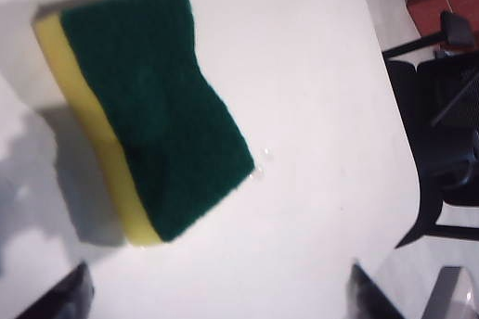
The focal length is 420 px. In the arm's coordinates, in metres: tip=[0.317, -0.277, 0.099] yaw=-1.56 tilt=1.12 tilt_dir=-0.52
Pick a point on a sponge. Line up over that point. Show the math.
Sponge: at (172, 151)
Spot straight below the gripper: (37, 276)
Error right in the picture: about 0.035 m
Error up in the picture: about 0.053 m
Picture right, in the arm's axes = (cos(yaw), sin(yaw)) = (cos(-1.56), sin(-1.56)) = (0.011, -1.000)
Picture up, in the arm's axes = (-sin(yaw), cos(yaw)) = (1.000, 0.011)
Move = error right * picture right + error up * picture up = 0.035 * (0.011, -1.000) + 0.053 * (1.000, 0.011) = (0.053, -0.034) m
New position = tip + move = (0.317, -0.277) + (0.053, -0.034) = (0.370, -0.311) m
Length of the move = sqrt(0.053^2 + (-0.034)^2) = 0.063 m
Lined up to begin with (within 0.02 m)? 0.063 >= 0.02, so no
